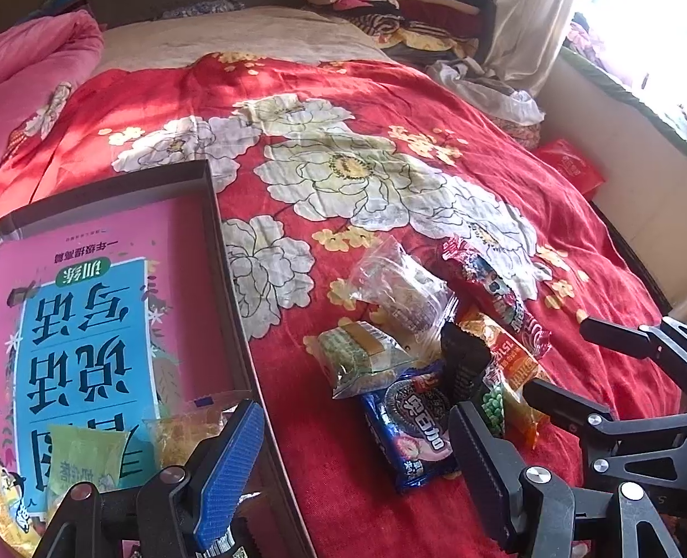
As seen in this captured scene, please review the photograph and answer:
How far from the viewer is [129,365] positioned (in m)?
0.172

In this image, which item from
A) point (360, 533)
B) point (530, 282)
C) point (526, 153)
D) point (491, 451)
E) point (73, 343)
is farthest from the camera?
point (526, 153)

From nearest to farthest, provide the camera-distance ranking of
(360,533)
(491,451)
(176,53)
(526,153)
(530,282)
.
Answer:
(491,451)
(360,533)
(530,282)
(526,153)
(176,53)

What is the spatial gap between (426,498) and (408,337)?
0.333ft

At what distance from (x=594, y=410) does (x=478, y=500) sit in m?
0.097

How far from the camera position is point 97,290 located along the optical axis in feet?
0.650

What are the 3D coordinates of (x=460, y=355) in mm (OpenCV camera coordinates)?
(64, 41, 176)

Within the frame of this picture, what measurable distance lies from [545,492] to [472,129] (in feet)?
1.663

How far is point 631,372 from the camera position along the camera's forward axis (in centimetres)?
23.0

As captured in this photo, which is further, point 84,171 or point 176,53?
point 176,53

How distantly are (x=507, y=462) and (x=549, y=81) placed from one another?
1.872 m

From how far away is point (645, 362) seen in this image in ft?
0.785

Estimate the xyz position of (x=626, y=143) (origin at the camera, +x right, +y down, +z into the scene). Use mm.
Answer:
(1238, -656, 1045)

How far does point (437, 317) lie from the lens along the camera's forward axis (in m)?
0.203

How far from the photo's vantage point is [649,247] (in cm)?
108.0

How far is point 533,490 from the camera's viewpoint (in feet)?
0.199

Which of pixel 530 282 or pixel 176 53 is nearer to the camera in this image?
pixel 530 282

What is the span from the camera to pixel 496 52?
4.392ft

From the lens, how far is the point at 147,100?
15.42 inches

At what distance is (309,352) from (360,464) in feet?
0.239

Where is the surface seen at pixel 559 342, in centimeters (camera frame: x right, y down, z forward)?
(17.4, 4.7, 23.2)

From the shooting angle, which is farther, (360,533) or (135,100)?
(135,100)

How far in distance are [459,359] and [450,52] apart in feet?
5.721
